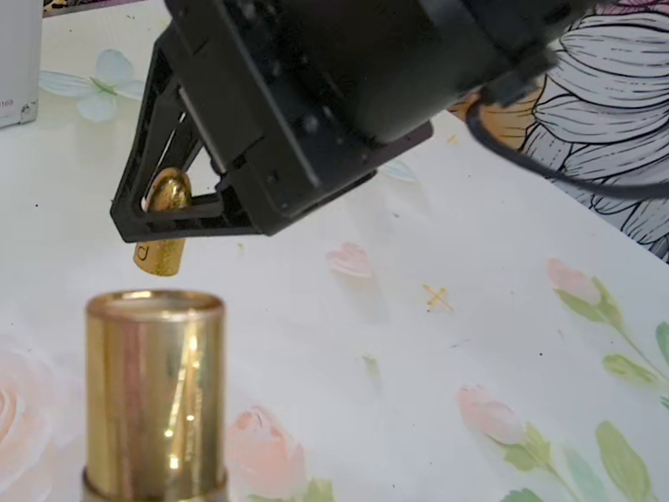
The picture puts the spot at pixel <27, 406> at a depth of 27.3 cm.
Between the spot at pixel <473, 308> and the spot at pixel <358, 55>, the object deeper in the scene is the spot at pixel <473, 308>.
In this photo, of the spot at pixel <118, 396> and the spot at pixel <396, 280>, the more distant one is the spot at pixel <396, 280>.
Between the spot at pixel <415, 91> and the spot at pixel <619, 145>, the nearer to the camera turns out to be the spot at pixel <415, 91>.
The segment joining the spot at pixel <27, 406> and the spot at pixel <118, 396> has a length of 26.3 cm.
